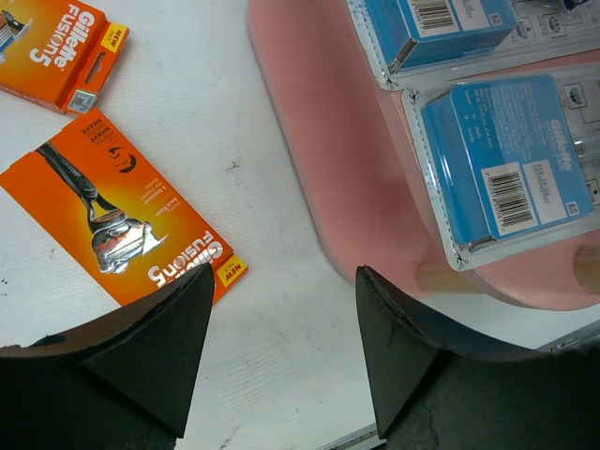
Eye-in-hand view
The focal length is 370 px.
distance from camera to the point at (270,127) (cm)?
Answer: About 38.4 cm.
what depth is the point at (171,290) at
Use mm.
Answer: About 112 mm.
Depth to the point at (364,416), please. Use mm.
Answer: About 367 mm.
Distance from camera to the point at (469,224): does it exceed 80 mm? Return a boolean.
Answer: True
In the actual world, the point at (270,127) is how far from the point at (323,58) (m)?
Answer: About 0.091 m.
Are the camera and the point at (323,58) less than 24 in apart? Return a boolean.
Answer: True
